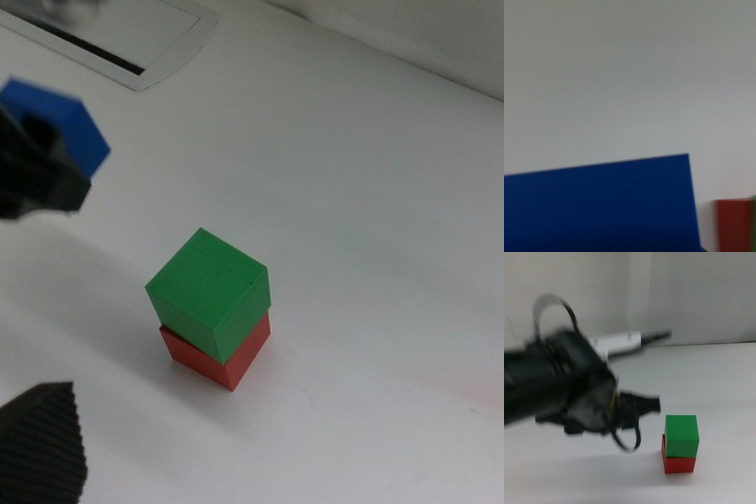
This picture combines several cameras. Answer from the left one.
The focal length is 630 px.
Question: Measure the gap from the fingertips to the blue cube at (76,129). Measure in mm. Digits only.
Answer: 285

